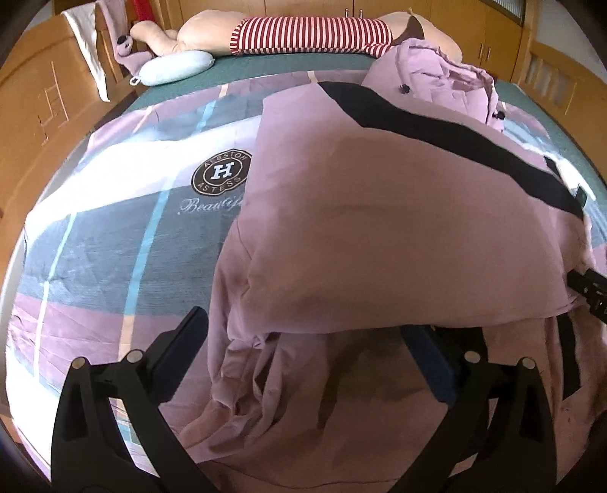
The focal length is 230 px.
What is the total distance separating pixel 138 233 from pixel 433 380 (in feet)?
0.974

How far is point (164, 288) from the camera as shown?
18.9cm

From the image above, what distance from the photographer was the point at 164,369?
2.53 inches

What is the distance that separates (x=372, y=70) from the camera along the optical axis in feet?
1.032

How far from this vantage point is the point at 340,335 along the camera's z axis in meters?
0.130

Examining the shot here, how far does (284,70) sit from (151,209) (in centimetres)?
53.6

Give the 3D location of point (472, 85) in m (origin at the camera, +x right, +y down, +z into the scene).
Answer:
(0.387, -0.363, 0.328)

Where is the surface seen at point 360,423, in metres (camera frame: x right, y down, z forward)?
(0.032, 0.098, 0.097)

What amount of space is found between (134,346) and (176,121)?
40.4cm

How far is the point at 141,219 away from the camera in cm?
23.5

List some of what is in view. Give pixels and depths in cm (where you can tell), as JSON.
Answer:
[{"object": "pink garment", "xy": [379, 227]}, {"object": "bed", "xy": [113, 242], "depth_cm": 21.9}, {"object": "striped plush toy", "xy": [311, 36]}]

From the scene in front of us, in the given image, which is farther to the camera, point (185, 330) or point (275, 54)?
point (275, 54)

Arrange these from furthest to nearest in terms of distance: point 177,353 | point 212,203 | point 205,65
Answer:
point 205,65 → point 212,203 → point 177,353

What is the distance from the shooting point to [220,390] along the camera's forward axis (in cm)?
10.9

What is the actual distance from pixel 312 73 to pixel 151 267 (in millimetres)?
560

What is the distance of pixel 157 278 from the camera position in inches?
7.65

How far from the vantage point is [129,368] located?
0.054 meters

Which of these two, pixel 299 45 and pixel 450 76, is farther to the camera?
pixel 299 45
